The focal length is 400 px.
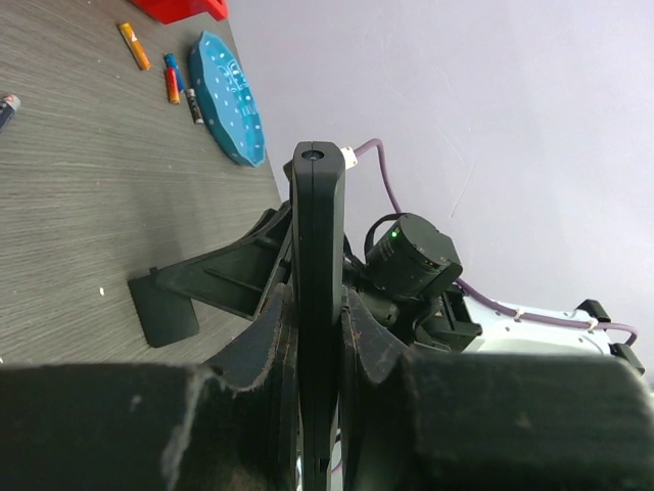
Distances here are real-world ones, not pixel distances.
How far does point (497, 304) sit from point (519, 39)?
567mm

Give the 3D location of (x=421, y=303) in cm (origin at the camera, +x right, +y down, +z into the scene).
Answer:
(8.2, 4.9, 35.1)

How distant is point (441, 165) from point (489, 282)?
251 millimetres

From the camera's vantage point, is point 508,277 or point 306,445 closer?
point 306,445

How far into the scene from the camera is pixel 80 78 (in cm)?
30.9

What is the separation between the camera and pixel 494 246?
78.3 cm

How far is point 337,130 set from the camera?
2.592 ft

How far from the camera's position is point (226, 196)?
52.1 cm

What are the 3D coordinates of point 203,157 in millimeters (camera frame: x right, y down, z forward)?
(-151, -110, 488)

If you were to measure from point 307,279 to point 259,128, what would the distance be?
0.622 m

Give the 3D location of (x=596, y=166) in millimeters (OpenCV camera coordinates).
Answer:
(496, -150, 733)

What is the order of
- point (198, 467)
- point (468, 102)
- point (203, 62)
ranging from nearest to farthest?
point (198, 467)
point (203, 62)
point (468, 102)

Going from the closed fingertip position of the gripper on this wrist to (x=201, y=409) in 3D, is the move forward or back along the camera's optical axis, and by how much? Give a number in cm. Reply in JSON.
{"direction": "back", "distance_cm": 11.4}

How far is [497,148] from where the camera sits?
758 mm

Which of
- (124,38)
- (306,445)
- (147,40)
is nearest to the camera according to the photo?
(306,445)

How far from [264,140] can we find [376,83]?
26.1 cm

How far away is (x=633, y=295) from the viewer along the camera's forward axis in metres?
0.756

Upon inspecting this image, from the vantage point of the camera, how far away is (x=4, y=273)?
8.29 inches

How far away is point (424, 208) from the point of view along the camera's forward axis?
0.795 metres

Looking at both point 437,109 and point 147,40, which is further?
point 437,109

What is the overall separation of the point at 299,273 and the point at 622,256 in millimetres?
858

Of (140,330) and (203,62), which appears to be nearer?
(140,330)

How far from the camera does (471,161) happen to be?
768mm

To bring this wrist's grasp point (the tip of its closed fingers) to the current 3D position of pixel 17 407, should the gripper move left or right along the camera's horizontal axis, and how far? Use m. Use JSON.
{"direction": "left", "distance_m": 0.021}

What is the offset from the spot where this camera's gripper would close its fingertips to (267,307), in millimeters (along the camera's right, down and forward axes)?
(-15, -1, -31)

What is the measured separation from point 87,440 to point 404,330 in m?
0.346

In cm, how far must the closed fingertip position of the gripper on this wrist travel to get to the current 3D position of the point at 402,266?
18.0
